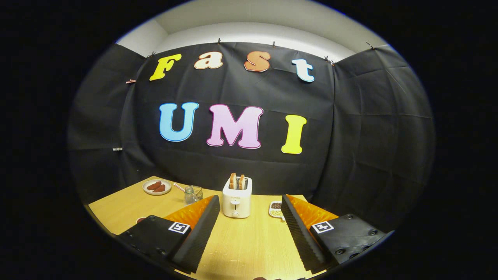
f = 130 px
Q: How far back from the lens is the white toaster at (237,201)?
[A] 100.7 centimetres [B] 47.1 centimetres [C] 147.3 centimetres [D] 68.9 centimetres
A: B
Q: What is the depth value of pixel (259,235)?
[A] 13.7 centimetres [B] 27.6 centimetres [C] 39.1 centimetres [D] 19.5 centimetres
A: C
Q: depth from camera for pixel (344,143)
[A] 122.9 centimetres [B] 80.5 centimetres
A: B
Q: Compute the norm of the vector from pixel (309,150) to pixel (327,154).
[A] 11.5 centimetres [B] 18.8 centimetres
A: B
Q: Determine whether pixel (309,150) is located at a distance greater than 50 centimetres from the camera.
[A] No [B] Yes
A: B
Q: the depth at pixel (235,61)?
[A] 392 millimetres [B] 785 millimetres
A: B
